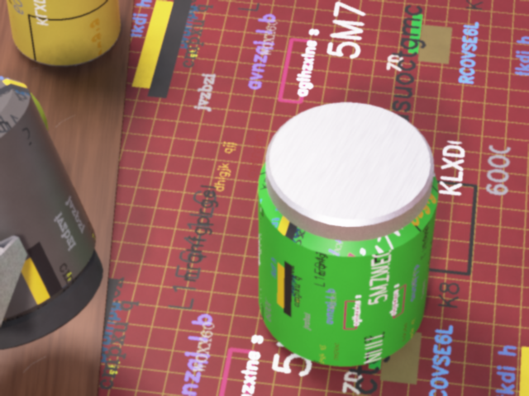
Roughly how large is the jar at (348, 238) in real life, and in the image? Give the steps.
Physical size ≈ 13.4 cm
Edge pixels: (348, 103), (348, 365)
Apparent size = 365 − 103 = 262 px
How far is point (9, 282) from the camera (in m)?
0.698
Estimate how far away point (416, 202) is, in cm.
74.9
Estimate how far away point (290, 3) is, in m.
1.009
